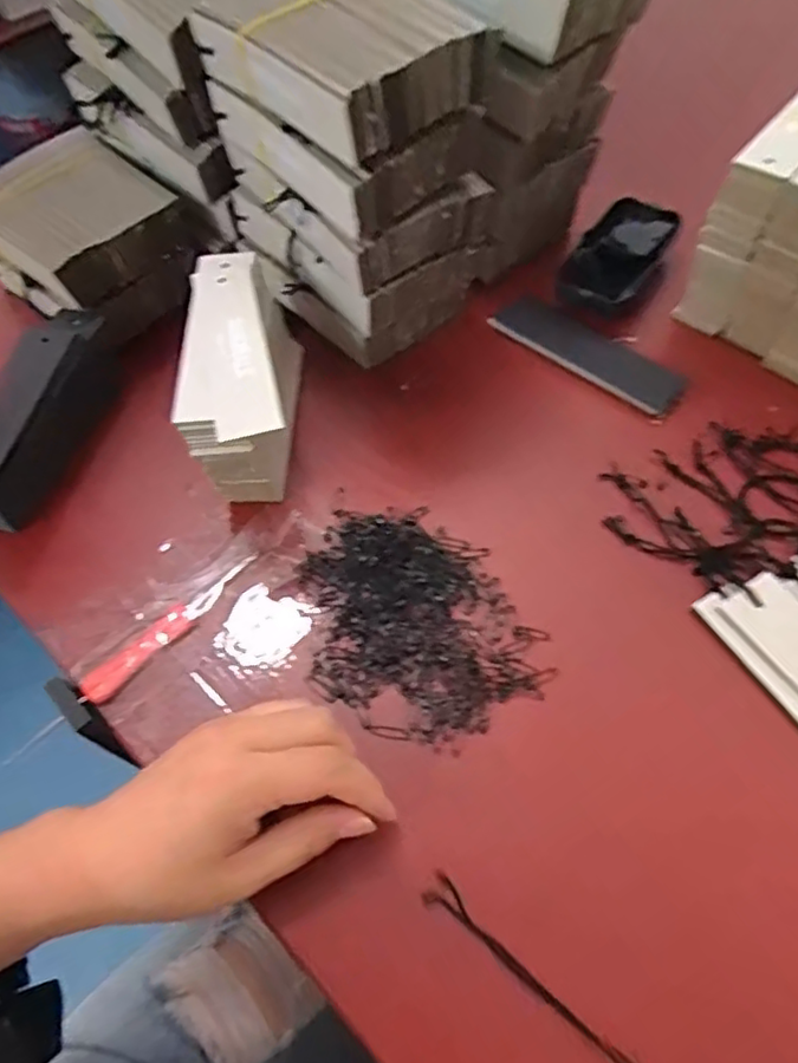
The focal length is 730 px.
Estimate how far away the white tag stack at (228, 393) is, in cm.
41.0
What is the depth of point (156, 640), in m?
0.380
